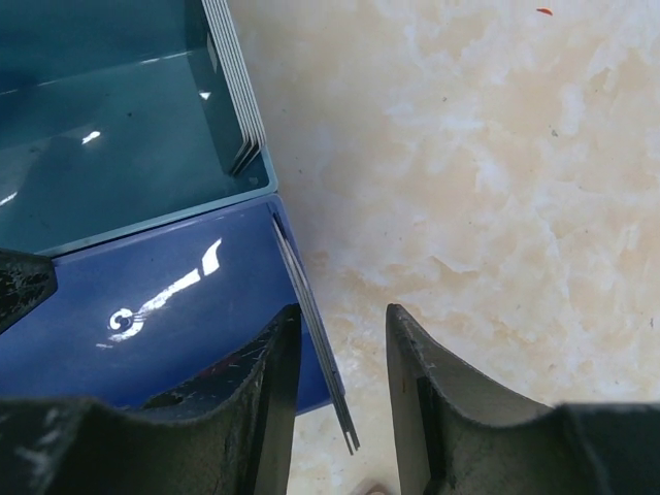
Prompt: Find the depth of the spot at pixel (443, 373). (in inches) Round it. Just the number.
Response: 3

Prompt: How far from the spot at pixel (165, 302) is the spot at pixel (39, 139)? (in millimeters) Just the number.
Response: 87

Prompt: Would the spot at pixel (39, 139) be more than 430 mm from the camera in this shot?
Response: no

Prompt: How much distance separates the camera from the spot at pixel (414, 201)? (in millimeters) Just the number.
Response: 223

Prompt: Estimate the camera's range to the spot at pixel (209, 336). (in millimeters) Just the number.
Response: 208

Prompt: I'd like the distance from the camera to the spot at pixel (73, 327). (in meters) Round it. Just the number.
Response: 0.20

